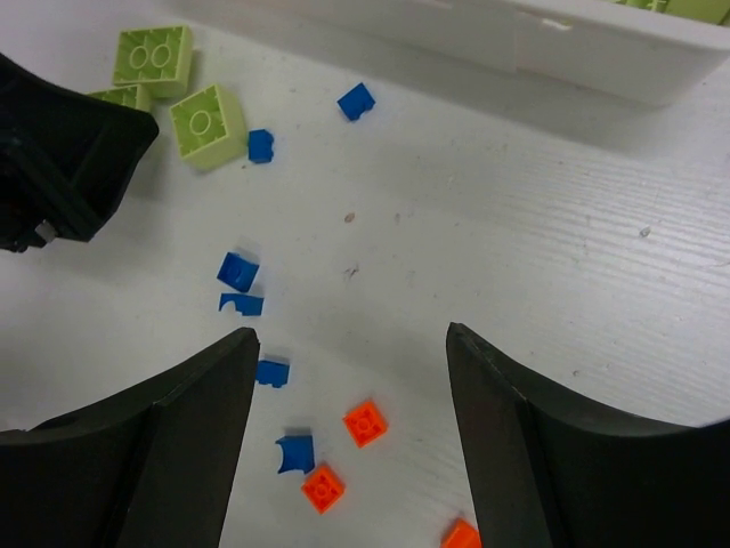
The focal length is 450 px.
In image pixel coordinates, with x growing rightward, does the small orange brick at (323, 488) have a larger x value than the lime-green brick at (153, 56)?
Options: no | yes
yes
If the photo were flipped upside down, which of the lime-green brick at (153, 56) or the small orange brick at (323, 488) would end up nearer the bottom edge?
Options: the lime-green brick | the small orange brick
the lime-green brick
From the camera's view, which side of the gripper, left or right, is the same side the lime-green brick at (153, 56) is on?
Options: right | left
left
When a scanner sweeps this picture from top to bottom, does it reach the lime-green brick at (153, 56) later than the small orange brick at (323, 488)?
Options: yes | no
no
